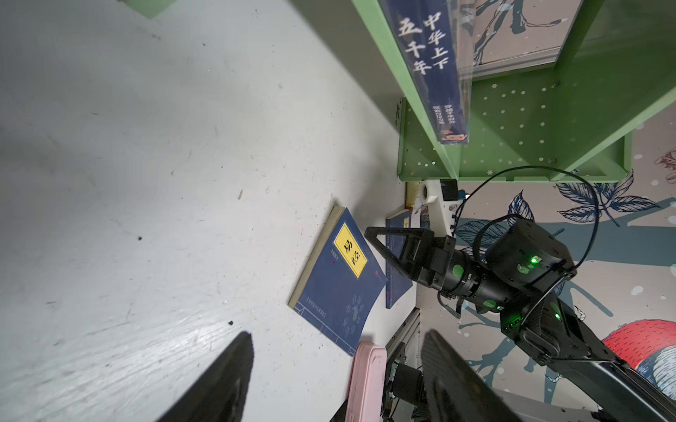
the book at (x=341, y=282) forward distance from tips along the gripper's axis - 0.18 m
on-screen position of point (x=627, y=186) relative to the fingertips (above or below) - above
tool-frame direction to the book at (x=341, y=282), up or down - down
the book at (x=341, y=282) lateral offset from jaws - right 0.01 m
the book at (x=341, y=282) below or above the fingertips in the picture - above
